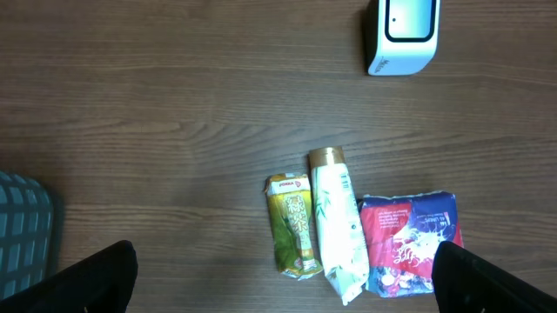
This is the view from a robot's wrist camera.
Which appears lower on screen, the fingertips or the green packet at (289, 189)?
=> the fingertips
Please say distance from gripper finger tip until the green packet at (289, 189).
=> 27.6 centimeters
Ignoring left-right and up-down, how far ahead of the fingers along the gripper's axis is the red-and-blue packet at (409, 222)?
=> 21.7 centimeters
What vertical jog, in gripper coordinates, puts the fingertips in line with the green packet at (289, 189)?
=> 13.0 centimeters down
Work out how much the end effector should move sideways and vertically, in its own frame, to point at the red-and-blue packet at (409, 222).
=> 16.6 centimeters to the right, 16.1 centimeters down
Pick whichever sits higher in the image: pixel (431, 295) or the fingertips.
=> the fingertips
